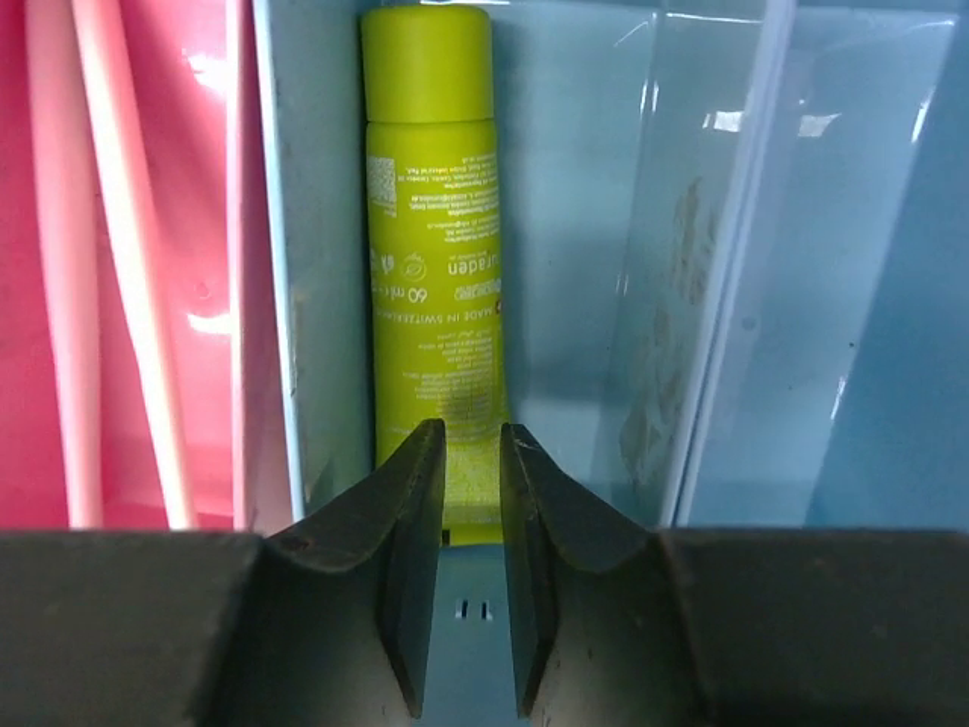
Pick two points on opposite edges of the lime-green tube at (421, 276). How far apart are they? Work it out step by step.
True size ≈ 3.2 cm
Opposite edges: (372, 278), (502, 273)
Size in pixels = √((502 - 372)² + (278 - 273)²) = 130 px
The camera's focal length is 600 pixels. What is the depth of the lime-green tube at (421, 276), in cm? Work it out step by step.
Depth = focal length × true size / size in pixels = 600 × 3.2 / 130 = 14.8 cm
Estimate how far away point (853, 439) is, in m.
0.17
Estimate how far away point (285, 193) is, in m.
0.10
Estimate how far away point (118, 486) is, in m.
0.19
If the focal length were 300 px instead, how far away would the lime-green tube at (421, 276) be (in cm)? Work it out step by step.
Depth = focal length × true size / size in pixels = 300 × 3.2 / 130 = 7.4 cm
